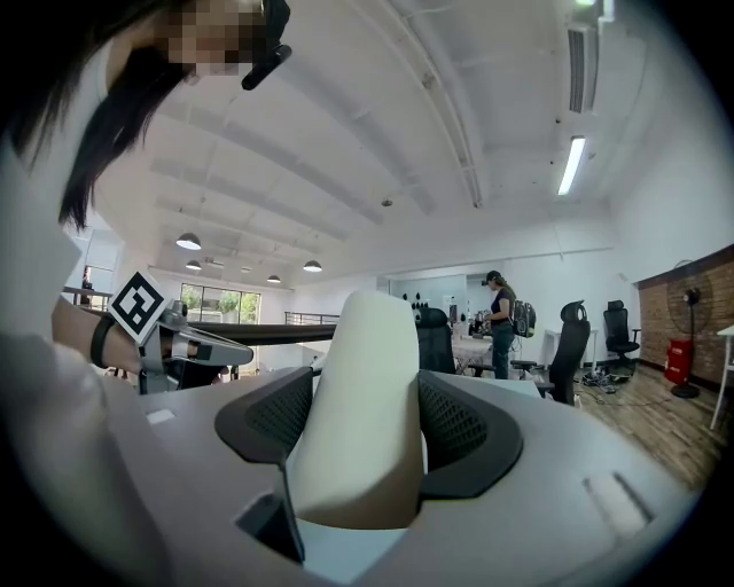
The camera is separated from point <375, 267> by 4.56 meters.
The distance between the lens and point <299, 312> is 6.64 meters.
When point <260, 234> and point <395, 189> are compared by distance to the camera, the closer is point <395, 189>.
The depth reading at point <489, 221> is 2.96 meters.
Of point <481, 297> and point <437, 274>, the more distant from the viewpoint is point <437, 274>.
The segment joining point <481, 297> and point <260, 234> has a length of 6.40 meters.
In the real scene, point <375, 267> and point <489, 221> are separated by 2.88 meters, point to point.
